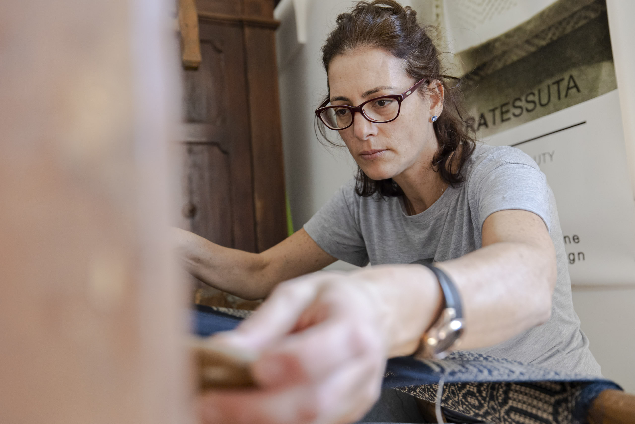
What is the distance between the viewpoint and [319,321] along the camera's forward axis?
0.31m

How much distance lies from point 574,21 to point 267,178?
133 centimetres

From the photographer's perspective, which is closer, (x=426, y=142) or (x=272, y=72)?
(x=426, y=142)

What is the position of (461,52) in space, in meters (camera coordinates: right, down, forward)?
(0.44, -0.49, 1.53)

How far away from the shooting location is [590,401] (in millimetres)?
448

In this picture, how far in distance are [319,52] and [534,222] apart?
61.7 inches

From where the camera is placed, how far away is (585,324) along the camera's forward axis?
1290 mm

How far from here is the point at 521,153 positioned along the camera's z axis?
910 mm

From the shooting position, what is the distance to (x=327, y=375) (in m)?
0.27

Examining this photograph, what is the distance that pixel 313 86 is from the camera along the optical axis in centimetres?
216

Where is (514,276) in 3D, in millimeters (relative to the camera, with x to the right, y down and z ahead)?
(207, 68, 530)

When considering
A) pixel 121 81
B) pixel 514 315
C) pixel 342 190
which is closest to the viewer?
pixel 121 81

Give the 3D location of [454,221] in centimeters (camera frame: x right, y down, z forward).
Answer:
(28, 2, 103)

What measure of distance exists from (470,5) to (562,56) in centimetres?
35

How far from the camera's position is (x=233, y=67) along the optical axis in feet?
7.24

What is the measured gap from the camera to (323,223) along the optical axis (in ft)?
4.21

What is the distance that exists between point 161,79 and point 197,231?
194 centimetres

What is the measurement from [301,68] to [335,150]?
0.55 metres

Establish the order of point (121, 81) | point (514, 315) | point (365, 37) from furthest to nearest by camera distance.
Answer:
point (365, 37), point (514, 315), point (121, 81)

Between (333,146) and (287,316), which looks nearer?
(287,316)

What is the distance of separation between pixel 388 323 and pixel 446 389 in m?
0.29

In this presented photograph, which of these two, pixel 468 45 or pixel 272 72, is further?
pixel 272 72

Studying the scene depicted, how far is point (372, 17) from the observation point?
1.12 metres
